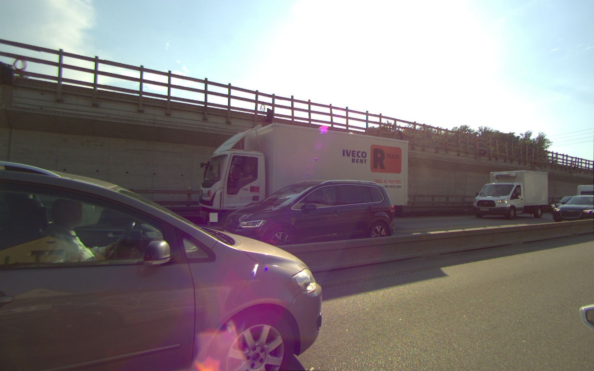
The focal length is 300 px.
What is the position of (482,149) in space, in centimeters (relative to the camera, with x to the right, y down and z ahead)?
(1548, -312, 2569)

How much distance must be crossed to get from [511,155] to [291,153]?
2875cm

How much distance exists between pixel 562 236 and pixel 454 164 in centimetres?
1635

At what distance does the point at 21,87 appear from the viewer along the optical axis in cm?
1103

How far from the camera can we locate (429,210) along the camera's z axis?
799 inches

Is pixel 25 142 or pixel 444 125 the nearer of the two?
pixel 25 142

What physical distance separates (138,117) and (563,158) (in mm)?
44139

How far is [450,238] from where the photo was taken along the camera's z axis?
7613mm

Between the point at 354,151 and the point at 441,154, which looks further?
the point at 441,154

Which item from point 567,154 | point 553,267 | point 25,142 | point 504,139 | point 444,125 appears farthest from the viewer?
point 567,154

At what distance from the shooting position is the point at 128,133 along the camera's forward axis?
1343 centimetres

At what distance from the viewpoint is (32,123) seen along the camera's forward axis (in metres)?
11.7

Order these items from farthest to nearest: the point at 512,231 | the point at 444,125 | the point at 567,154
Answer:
the point at 567,154 > the point at 444,125 > the point at 512,231

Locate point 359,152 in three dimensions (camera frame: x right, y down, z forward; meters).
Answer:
(2.18, -1.24, 11.11)

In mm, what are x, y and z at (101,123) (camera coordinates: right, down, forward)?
(-8137, -2528, 12514)

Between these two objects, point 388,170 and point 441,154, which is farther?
point 441,154

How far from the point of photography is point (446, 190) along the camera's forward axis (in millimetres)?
25746

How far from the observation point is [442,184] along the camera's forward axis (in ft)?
83.5

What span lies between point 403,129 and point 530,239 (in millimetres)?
13122

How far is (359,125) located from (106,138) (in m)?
13.6

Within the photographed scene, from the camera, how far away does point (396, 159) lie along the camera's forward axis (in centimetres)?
1218

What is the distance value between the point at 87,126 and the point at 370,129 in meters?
15.1

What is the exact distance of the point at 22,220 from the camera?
8.49ft
